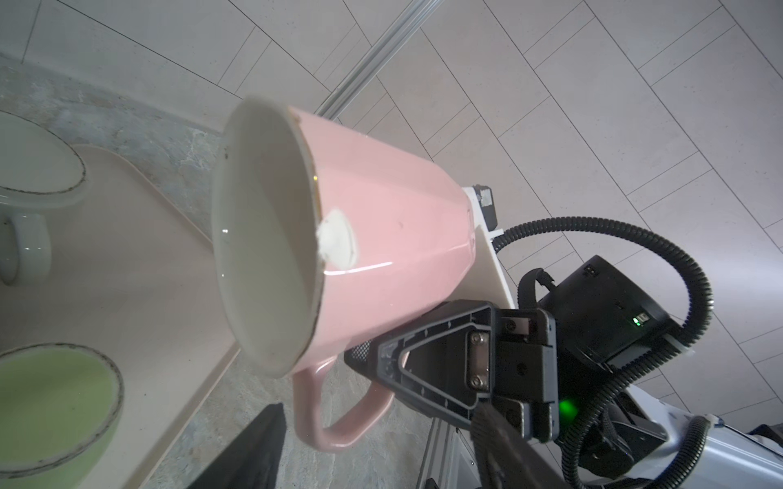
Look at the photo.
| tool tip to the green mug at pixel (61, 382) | 165 mm |
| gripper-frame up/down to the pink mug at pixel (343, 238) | Up: 60 mm |
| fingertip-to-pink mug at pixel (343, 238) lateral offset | Left: 8 mm |
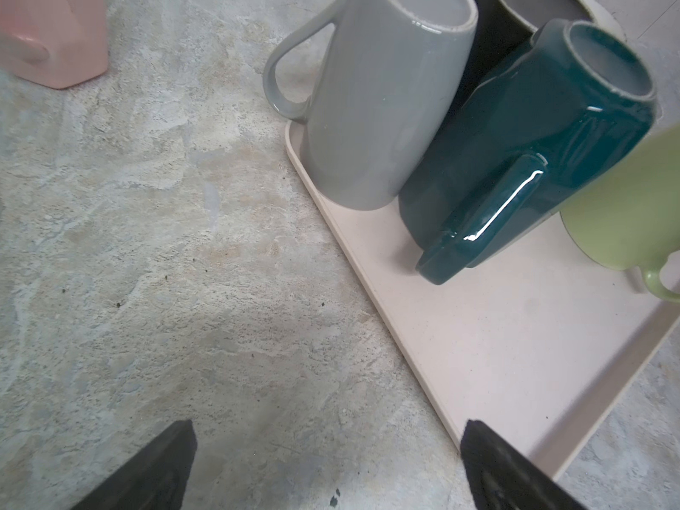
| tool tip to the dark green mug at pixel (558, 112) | 151 mm |
